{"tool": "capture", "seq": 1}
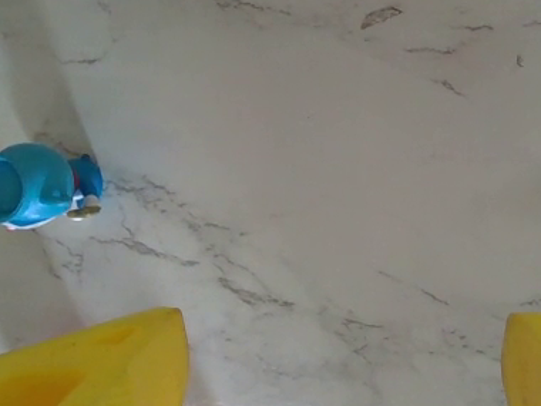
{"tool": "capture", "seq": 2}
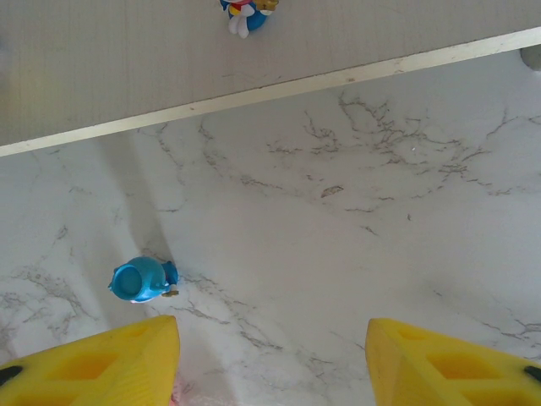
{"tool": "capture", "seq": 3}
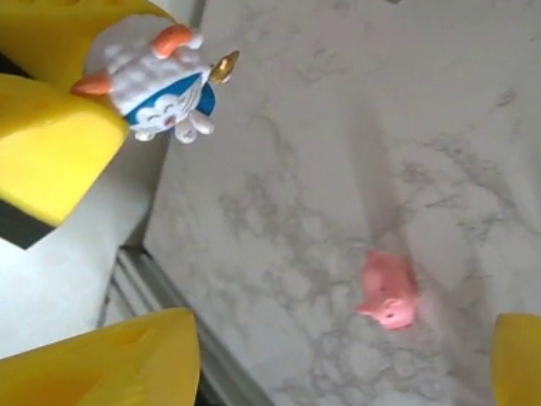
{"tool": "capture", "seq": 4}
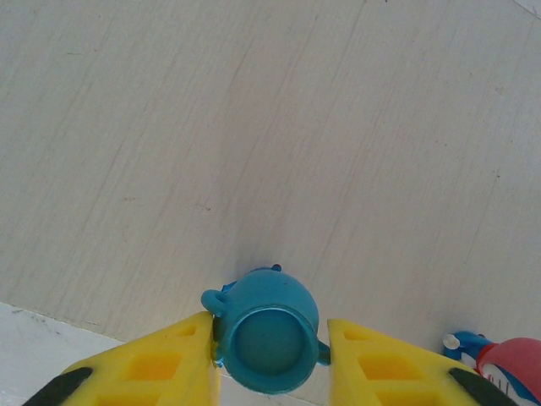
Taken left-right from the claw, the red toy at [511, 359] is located 8.2 cm right.
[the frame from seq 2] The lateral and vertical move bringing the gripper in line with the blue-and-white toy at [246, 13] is 1.3 cm left and 8.9 cm up.
